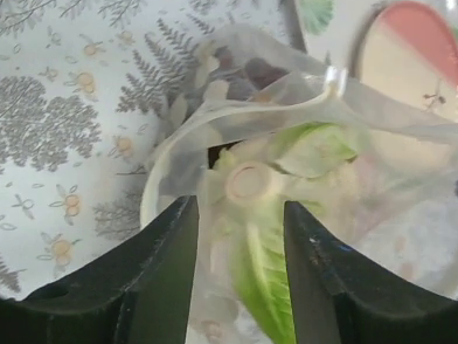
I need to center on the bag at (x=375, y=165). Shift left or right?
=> right
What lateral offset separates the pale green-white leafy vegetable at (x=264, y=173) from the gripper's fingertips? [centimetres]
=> 1.3cm right
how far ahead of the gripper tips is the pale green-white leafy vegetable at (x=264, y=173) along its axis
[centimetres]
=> ~8.4cm
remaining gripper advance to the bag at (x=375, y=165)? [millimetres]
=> ~103mm
